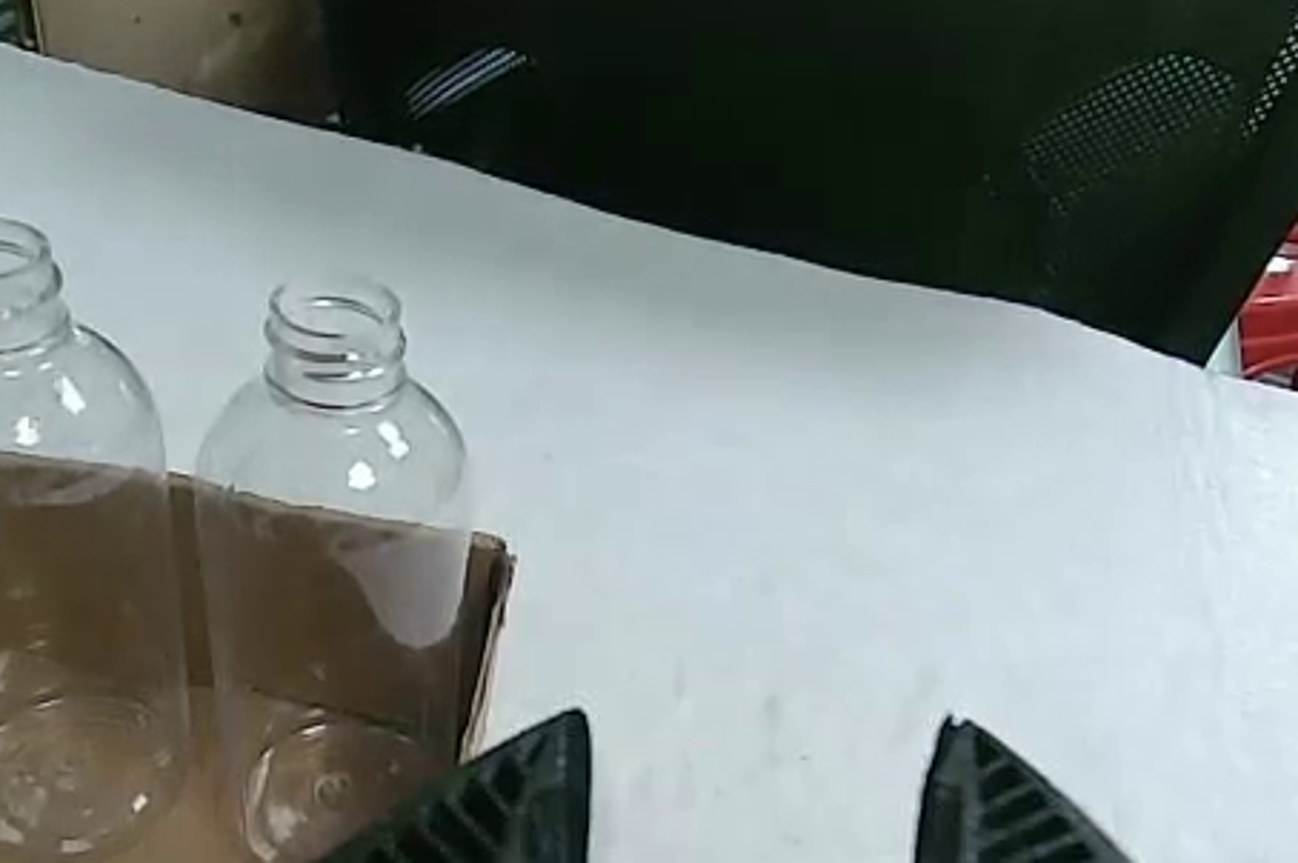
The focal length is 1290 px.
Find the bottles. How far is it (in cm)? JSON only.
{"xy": [327, 570], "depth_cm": 19.6}
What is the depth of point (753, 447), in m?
0.363
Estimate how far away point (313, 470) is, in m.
0.188
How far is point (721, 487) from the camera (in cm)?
34.6
